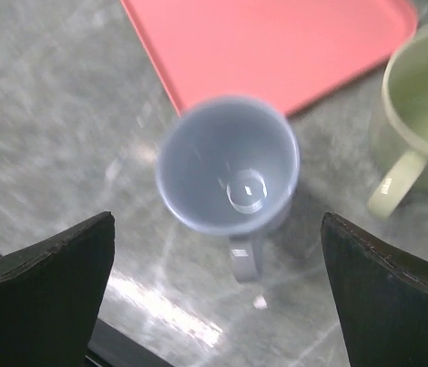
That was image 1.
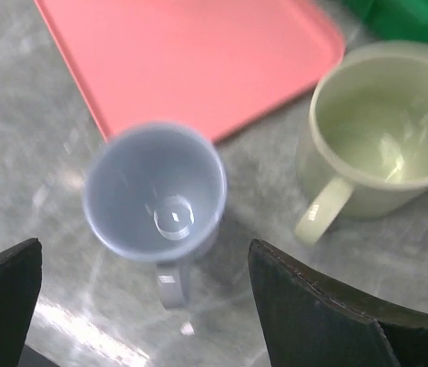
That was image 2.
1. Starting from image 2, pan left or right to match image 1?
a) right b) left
b
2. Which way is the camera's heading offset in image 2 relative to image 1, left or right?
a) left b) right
b
